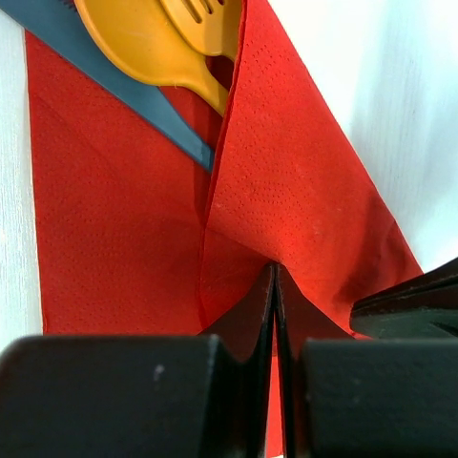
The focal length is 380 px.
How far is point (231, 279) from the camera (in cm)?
13.9
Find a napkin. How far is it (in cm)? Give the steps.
Location: (153, 243)
Edges: (33, 182), (359, 161)
Size in the image = sqrt((359 - 33)**2 + (182 - 161)**2) = 327 px
Actual size ~ 11.1 cm
Distance = focal length * actual size / size in the image = 380 * 11.1 / 327 = 12.9 cm
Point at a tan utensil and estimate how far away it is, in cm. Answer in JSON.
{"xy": [134, 32], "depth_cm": 10.0}
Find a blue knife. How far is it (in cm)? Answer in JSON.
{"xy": [53, 19], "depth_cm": 9.9}
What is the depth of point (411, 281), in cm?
14.1
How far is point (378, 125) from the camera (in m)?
0.162
